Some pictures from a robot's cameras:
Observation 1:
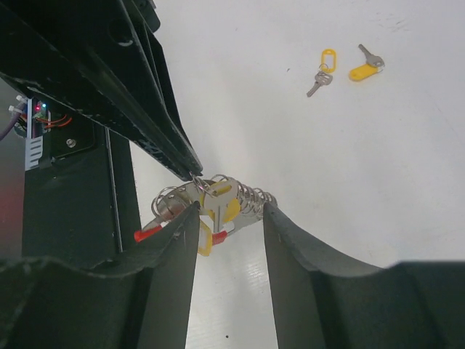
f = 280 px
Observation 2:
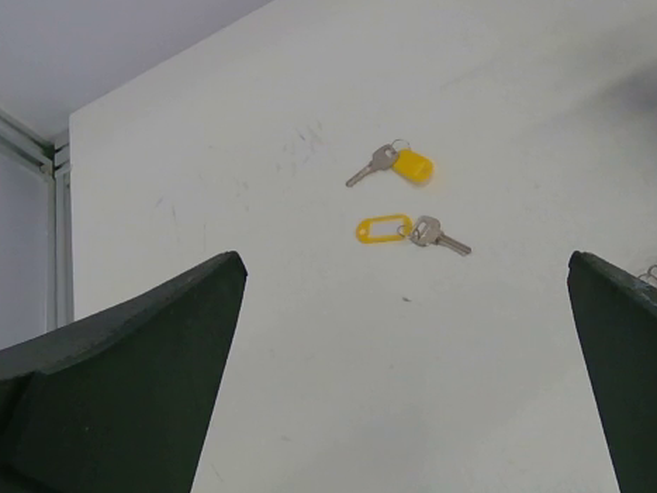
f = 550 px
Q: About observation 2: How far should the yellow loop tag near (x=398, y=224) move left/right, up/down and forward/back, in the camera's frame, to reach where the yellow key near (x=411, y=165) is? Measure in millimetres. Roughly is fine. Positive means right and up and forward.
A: (10, 49, 18)
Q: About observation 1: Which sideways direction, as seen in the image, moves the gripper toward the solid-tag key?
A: right
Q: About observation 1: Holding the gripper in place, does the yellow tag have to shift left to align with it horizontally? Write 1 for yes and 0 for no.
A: 1
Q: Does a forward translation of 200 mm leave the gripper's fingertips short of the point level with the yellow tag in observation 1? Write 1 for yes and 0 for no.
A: 1
